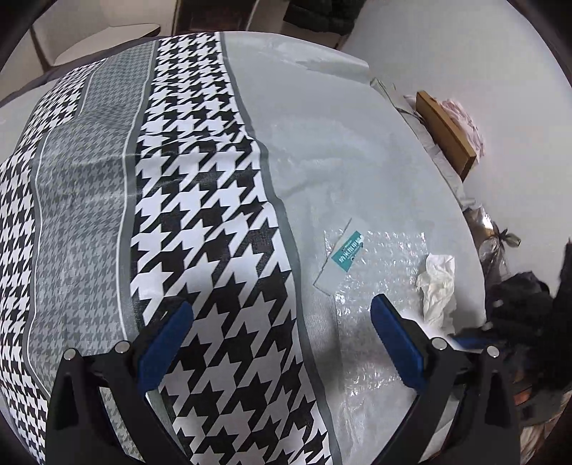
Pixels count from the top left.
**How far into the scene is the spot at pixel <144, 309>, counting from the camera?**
Approx. 11.6 centimetres.

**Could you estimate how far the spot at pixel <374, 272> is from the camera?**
Approx. 18.7 centimetres.

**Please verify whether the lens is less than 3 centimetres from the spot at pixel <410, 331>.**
No.

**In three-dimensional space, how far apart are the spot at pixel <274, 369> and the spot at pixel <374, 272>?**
Approx. 12.1 centimetres.

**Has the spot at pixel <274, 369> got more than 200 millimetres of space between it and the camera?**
No.

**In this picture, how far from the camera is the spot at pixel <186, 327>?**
Approx. 10.0 centimetres.

